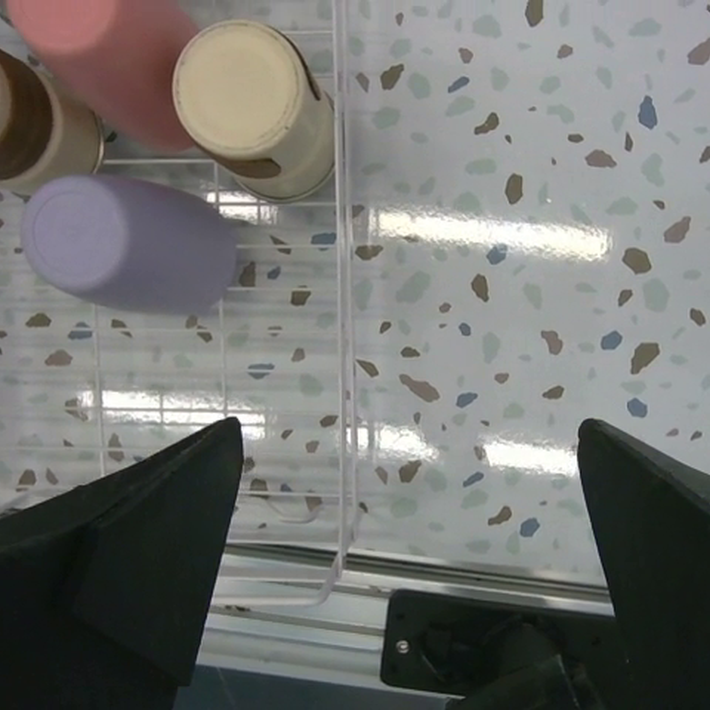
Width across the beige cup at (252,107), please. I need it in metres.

The beige cup at (252,107): about 0.063 metres.

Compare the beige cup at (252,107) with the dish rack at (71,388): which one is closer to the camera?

Looks like the beige cup.

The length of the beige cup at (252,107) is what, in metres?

Roughly 0.101 metres.

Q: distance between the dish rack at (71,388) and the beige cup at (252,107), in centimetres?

26.9 centimetres

